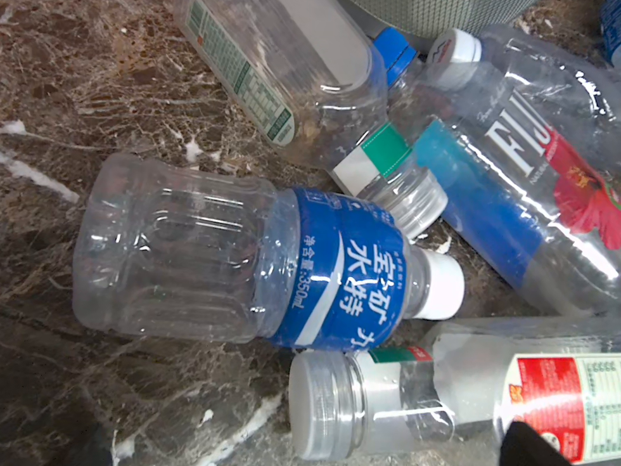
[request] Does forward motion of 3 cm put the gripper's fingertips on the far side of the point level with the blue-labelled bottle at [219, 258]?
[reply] No.
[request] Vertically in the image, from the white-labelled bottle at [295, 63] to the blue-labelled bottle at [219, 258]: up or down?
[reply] Down.
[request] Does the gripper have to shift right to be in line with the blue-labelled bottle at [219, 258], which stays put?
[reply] No.
